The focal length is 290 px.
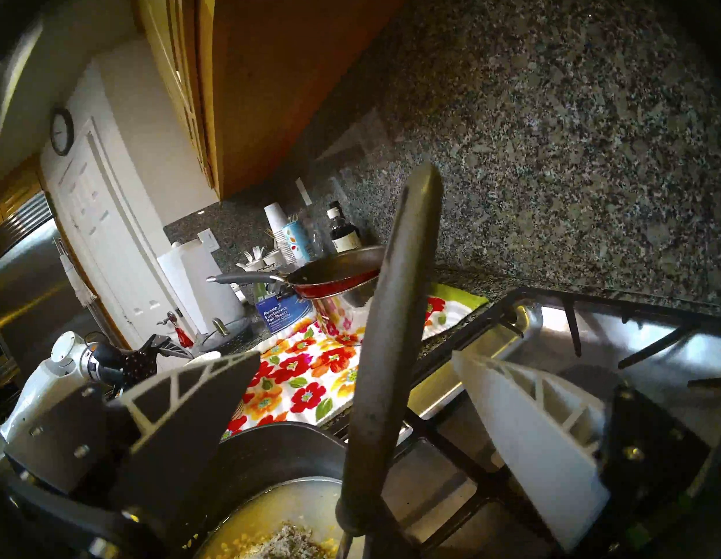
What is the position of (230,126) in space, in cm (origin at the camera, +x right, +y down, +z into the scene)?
(-27.9, -33.0, 56.6)

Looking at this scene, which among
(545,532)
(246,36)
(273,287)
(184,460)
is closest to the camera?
(184,460)

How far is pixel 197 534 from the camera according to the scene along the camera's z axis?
14.8cm

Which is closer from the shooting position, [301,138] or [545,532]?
[545,532]

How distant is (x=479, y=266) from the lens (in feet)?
1.666

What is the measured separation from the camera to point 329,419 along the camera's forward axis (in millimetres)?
324

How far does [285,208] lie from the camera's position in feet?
4.764

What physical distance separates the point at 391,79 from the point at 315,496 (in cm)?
57.2

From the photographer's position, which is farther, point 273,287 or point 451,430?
point 273,287

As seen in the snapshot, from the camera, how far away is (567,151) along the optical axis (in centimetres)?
29.0

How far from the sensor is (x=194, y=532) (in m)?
0.146

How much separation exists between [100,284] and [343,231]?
1.963 metres

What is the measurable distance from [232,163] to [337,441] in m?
0.931

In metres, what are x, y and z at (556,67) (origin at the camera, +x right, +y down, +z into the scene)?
(0.210, -0.226, 0.248)

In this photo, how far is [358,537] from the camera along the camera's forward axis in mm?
88

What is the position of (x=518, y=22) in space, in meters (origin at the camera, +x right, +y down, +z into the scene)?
(0.176, -0.284, 0.249)

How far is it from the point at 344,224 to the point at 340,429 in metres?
0.558

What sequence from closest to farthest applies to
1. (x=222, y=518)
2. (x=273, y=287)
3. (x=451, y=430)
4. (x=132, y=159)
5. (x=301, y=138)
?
(x=222, y=518) → (x=451, y=430) → (x=273, y=287) → (x=301, y=138) → (x=132, y=159)

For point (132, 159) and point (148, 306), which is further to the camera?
point (148, 306)

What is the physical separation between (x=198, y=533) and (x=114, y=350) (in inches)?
15.66

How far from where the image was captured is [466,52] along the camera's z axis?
1.060ft

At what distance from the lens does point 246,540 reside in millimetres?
147

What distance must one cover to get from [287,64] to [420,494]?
57.8cm
